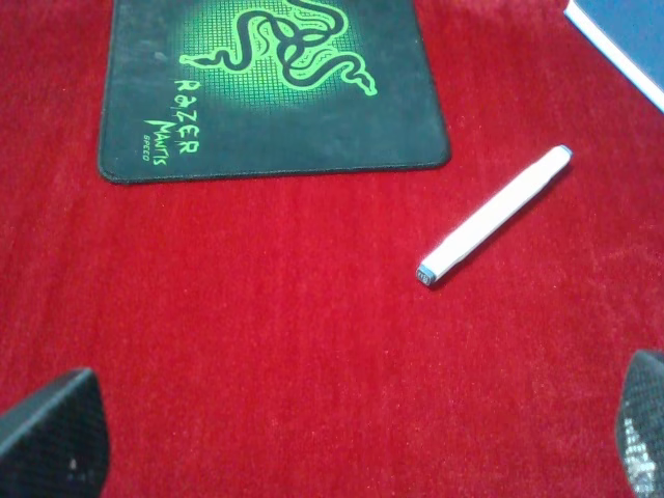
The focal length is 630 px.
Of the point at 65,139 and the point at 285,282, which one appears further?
the point at 65,139

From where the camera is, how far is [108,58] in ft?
1.621

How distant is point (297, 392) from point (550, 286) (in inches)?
6.87

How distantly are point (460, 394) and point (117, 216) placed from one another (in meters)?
0.245

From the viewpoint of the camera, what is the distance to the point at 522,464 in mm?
344

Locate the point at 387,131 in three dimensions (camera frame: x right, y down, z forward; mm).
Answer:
(42, -85, 467)

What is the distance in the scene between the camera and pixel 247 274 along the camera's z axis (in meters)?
0.399

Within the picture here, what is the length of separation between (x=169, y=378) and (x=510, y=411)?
0.637ft

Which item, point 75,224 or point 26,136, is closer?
point 75,224

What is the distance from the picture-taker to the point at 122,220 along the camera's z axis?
0.416 meters

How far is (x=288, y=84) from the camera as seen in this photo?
0.487 metres

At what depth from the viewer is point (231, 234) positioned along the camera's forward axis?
1.357 feet

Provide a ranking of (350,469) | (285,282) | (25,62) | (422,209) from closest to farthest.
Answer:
(350,469) < (285,282) < (422,209) < (25,62)

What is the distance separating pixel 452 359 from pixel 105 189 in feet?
0.833

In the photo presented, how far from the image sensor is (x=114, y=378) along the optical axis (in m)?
0.359

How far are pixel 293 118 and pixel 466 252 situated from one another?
0.165m

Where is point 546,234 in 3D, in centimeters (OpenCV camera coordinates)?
(14.4, -0.7, 42.5)

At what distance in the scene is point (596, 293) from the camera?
1.320ft

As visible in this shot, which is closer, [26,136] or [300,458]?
[300,458]

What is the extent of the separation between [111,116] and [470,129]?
0.865 ft

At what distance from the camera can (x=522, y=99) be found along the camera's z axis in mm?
492

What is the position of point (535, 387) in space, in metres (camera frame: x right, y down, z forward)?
(0.118, 0.082, 0.367)

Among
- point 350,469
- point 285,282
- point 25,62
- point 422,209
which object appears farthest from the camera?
point 25,62
